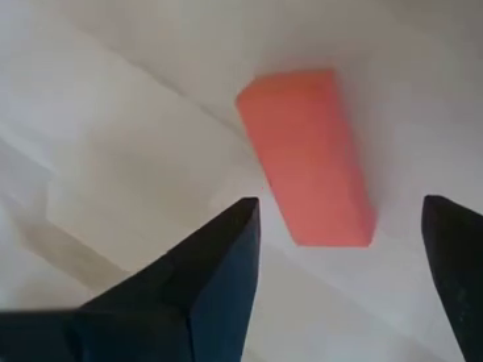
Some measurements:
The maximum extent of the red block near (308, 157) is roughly 6.2 centimetres.
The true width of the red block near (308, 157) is 3.1 centimetres.
